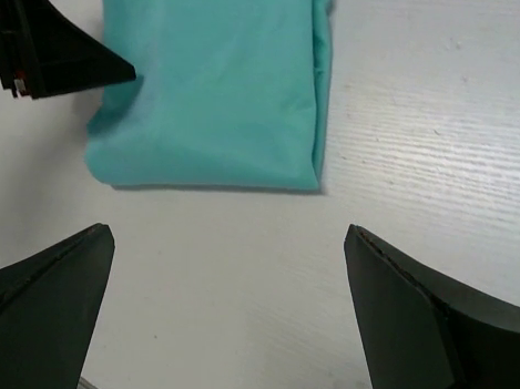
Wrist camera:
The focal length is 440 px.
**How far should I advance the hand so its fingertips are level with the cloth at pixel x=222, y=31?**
Around 9.5 in to go.

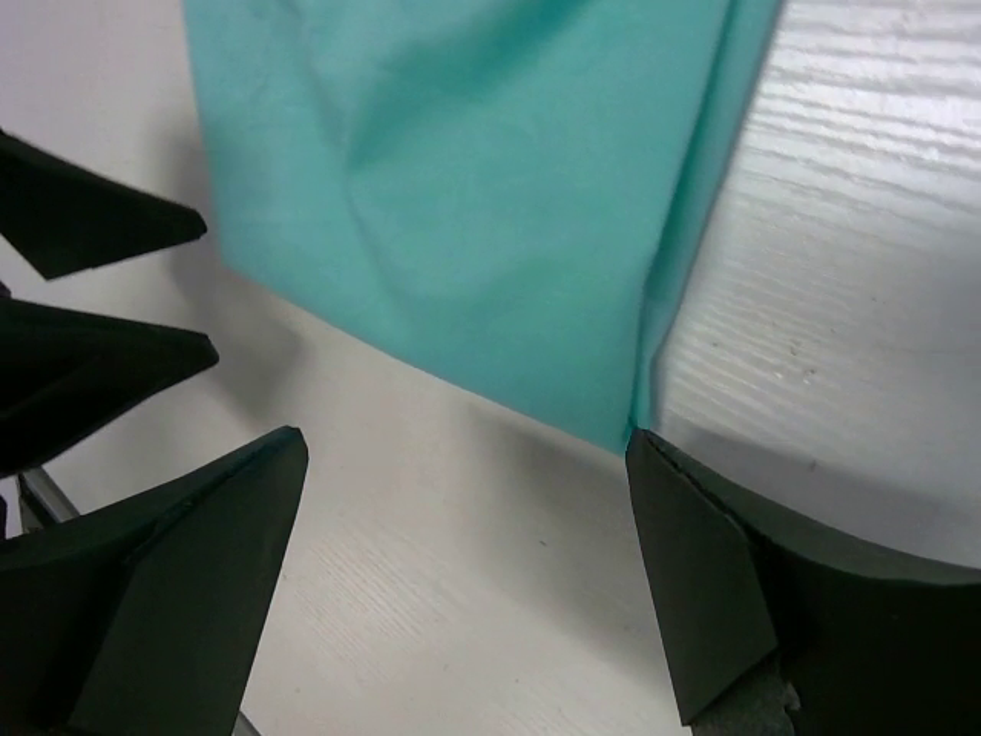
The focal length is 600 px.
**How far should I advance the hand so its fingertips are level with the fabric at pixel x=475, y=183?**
Around 3.0 in to go.

